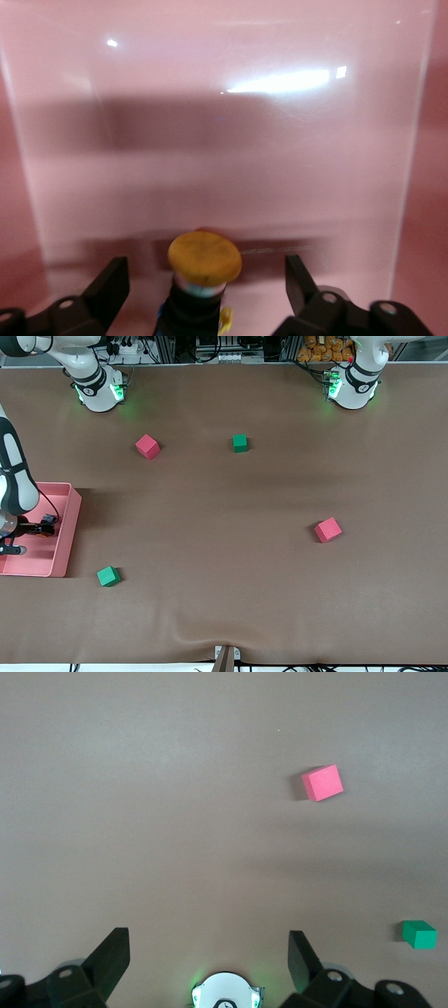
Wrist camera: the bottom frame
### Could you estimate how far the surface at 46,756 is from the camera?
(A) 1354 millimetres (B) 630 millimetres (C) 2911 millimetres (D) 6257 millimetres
B

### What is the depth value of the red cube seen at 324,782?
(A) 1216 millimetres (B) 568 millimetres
B

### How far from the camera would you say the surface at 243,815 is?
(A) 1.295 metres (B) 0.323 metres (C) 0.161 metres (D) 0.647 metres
D

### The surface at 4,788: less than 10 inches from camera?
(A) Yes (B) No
B

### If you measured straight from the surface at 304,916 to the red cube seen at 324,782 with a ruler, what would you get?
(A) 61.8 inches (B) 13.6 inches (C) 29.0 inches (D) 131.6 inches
B

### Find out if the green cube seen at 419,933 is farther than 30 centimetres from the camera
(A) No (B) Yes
B

